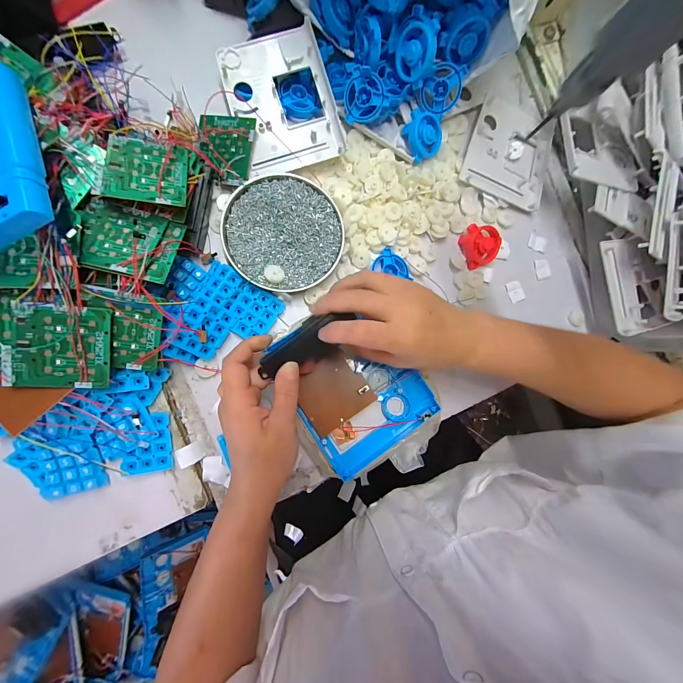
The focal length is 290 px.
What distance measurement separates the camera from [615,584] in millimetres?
196

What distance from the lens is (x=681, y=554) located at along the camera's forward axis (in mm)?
192

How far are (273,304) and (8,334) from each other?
22.6 centimetres

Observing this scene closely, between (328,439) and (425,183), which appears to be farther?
(425,183)

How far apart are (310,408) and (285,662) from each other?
219 millimetres

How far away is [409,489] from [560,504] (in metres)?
0.15

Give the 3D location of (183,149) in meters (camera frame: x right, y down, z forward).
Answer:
(-0.162, -0.197, 0.300)

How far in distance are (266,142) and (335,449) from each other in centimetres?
35.6

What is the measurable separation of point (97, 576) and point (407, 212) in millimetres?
850

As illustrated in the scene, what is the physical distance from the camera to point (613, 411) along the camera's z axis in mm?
279

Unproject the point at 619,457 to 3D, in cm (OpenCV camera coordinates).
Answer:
(25.0, 10.5, 26.3)

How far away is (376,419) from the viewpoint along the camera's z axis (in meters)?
0.33

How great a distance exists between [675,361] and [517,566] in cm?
42.2

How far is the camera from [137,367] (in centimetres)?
28.4

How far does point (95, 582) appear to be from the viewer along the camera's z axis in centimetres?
55.9

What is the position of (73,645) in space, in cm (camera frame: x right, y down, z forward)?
(-46.0, 52.1, 50.2)

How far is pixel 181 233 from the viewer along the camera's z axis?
0.29 meters

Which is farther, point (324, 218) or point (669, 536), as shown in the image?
point (324, 218)

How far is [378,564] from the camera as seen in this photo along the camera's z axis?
270mm

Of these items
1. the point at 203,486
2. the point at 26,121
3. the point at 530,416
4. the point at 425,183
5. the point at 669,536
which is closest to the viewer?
the point at 669,536

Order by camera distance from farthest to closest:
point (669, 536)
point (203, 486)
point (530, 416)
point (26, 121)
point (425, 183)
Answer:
point (530, 416), point (425, 183), point (203, 486), point (26, 121), point (669, 536)

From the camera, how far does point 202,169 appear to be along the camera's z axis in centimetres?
31.5

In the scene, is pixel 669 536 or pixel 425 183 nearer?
pixel 669 536
